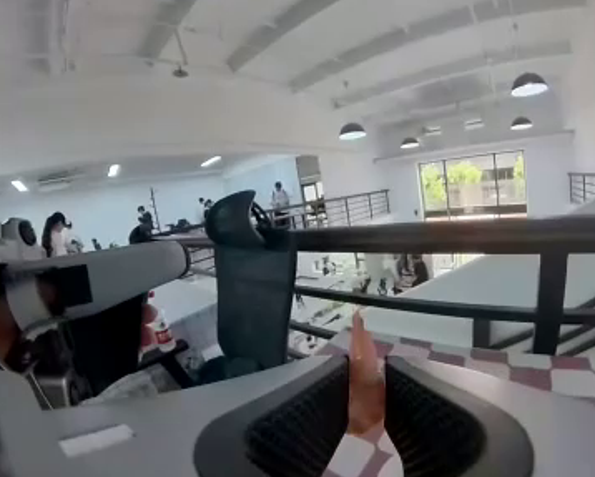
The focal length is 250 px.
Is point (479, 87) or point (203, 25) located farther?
point (479, 87)

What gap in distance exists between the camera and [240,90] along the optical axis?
14.225 feet

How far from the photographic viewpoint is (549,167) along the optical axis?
3601 millimetres

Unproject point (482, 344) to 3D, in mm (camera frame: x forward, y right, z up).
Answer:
(1611, 1464, -912)

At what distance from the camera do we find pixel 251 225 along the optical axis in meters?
0.690

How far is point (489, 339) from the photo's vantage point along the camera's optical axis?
1565 millimetres

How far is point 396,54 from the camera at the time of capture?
11.541ft

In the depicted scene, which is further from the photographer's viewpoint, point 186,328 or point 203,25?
point 203,25

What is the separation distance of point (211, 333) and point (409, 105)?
6.312 m

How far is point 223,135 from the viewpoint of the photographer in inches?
169.81

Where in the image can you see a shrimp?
(363, 384)

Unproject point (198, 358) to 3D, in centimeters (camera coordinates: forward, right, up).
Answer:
(99.8, -41.9, -47.9)

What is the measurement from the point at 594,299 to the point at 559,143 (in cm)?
487.1

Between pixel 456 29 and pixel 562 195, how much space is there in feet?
14.071

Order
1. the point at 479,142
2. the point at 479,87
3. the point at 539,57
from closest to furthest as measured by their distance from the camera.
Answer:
1. the point at 539,57
2. the point at 479,87
3. the point at 479,142

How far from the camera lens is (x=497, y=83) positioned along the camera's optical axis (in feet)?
12.142

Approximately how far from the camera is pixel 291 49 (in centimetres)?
361.5

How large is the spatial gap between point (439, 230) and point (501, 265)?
1528 millimetres
